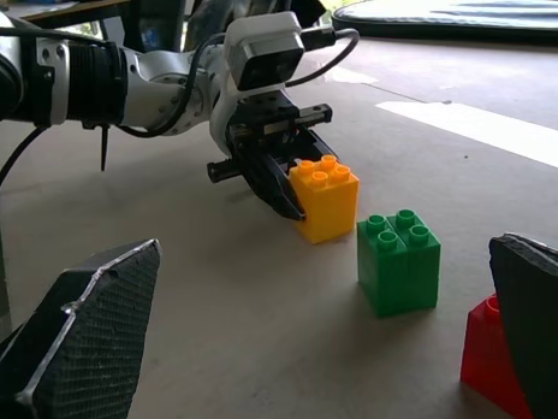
Seen from the camera, pixel (245,161) lies at a depth of 0.320 m.
The picture puts pixel (472,263) at a depth of 0.253 m.
In camera coordinates, pixel (245,340) has a depth of 0.227 m.
The segment joining pixel (36,31) and pixel (144,297) has a length of 0.288 m.
Pixel (47,98) has a depth from the camera of 0.323 m.
The distance between the lens and pixel (144,297) is 0.093 m.
Relative to the camera, pixel (36,31) sits at a depth of 0.310 m.
